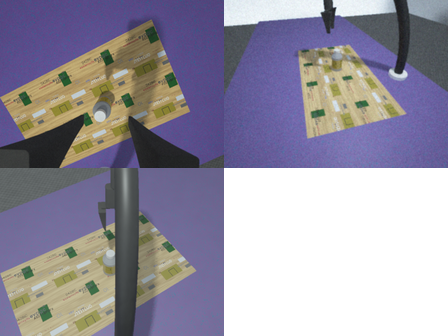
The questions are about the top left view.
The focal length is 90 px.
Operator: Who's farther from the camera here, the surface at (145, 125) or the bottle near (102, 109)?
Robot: The surface at (145, 125) is further.
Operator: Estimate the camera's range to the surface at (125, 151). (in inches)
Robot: Roughly 14.1 inches.
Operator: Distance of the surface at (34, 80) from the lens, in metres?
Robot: Close to 0.335 metres.
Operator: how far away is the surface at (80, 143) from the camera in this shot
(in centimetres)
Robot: The camera is 35.7 centimetres from the surface at (80, 143).
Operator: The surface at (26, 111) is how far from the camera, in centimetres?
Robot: 34.8 centimetres, roughly.
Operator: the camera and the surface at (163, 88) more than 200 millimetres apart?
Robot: yes
